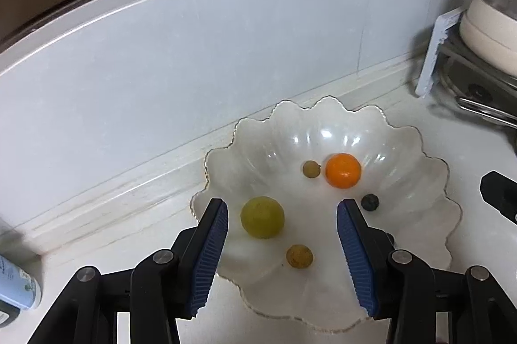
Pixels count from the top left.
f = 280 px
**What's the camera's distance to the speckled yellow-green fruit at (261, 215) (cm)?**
27.1 cm.

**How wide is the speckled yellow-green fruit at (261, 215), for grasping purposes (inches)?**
1.8 in.

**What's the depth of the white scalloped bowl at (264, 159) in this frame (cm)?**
34.6 cm.

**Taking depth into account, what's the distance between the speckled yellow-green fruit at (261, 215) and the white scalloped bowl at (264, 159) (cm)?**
9.0 cm.

